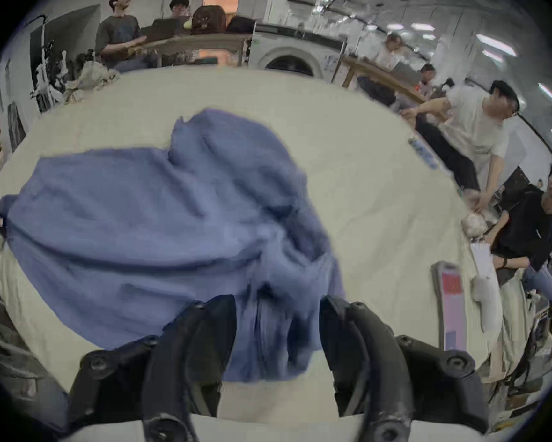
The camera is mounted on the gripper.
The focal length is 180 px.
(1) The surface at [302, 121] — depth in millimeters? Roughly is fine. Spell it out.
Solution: three hundred fifty-three millimetres
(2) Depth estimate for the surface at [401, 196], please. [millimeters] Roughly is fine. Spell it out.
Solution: two hundred eighty-seven millimetres
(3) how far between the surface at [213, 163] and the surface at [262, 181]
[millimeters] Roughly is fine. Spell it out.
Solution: sixty-six millimetres
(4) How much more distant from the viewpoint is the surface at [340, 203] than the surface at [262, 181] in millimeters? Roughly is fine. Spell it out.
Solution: forty millimetres
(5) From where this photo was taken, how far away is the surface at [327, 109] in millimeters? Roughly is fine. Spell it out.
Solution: four hundred forty-three millimetres
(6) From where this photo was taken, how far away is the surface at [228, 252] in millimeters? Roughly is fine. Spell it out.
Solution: one hundred forty-two millimetres
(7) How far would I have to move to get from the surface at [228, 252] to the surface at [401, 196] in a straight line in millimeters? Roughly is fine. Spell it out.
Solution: three hundred nineteen millimetres
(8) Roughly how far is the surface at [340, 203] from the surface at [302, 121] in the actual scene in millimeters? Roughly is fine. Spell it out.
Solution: two hundred twenty-six millimetres
